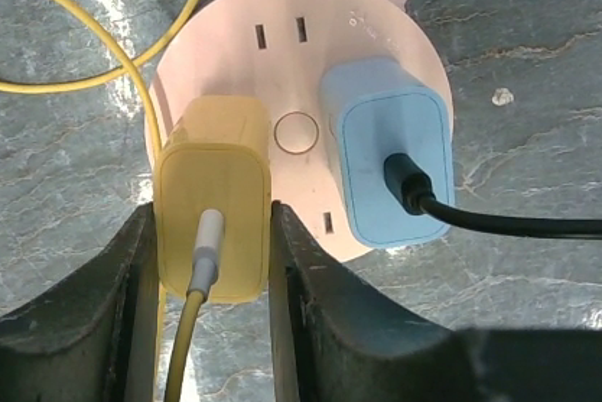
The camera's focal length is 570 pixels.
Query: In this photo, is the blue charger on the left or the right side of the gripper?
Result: Right.
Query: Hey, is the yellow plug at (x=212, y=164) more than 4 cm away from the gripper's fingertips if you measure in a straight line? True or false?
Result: False.
